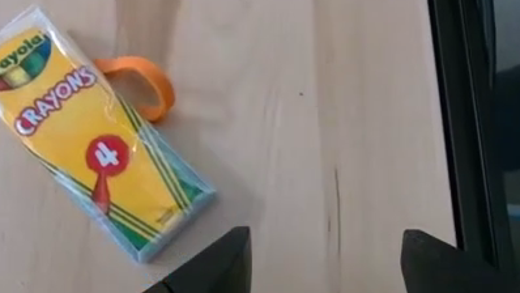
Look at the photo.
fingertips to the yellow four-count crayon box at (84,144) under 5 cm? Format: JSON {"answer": false}
